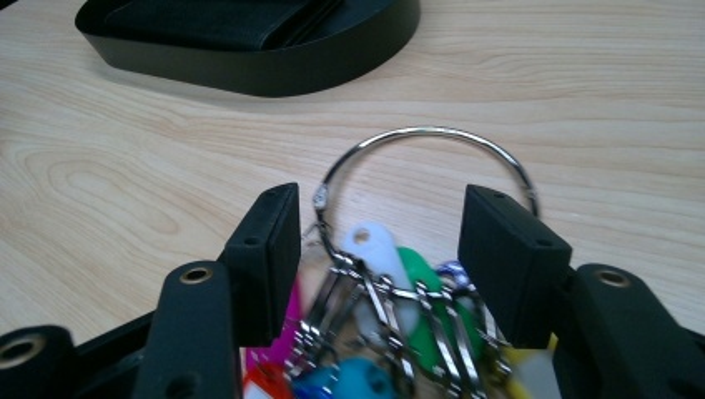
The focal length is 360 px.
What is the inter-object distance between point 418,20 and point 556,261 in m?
0.203

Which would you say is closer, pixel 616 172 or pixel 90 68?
pixel 616 172

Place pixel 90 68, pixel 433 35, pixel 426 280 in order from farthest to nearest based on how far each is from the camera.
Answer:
pixel 90 68, pixel 433 35, pixel 426 280

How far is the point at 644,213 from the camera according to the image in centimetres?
12.7

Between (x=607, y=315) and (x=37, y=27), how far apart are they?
0.536 metres

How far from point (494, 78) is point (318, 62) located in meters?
0.093

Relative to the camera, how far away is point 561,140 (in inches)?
6.05

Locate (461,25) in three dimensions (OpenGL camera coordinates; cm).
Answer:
(6.8, 10.7, -22.3)

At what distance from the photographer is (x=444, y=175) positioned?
155 millimetres

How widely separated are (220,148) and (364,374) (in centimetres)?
14.3

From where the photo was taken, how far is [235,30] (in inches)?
9.22

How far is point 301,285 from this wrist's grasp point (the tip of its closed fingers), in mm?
46

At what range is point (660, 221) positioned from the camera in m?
0.124

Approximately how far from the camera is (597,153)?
0.479ft

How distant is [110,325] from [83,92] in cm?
21.5

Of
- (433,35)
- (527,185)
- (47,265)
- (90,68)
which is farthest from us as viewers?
(90,68)

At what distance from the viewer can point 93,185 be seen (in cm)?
20.2

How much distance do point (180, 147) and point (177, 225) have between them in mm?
58

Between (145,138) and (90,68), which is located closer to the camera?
(145,138)

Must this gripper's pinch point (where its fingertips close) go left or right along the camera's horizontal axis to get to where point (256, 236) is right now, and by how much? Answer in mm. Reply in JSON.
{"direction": "left", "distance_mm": 29}

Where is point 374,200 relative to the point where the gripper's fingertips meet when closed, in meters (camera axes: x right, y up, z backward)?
(0.001, 0.006, -0.043)

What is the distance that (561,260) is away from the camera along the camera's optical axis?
0.232 ft

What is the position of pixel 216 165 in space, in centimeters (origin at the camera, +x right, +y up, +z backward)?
(-7.1, 1.8, -19.0)

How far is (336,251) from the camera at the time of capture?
13.1 cm

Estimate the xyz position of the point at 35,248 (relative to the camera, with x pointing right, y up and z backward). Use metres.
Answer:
(-0.159, -0.025, -0.181)

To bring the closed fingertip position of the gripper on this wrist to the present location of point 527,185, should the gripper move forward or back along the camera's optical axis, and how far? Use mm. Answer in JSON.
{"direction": "forward", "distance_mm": 28}

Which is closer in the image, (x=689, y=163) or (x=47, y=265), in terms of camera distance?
(x=689, y=163)
